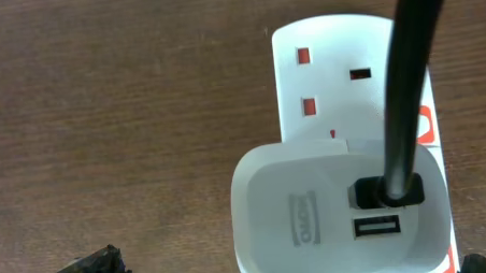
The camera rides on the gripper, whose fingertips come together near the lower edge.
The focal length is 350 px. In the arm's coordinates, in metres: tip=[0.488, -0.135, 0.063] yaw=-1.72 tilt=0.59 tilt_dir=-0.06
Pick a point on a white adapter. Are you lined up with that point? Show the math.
White adapter: at (317, 243)
Spot straight below the gripper: (297, 258)
Offset right in the picture ≈ 0.006 m
Offset up in the picture ≈ 0.005 m
Picture right, in the arm's axes = (cos(yaw), sin(yaw)) = (cos(-1.72), sin(-1.72)) = (-0.149, -0.989)
Picture up, in the arm's axes = (-sin(yaw), cos(yaw)) = (0.989, -0.149)
Move = offset right * picture right + offset up * picture up = 0.006 * (-0.149, -0.989) + 0.005 * (0.989, -0.149) = (0.004, -0.007) m
Target = tip + move = (0.488, -0.135) + (0.004, -0.007) = (0.492, -0.142) m
Distance to move = sqrt(0.004^2 + (-0.007)^2) = 0.008 m
Lined up (within 0.02 m)? 0.008 < 0.02, so yes
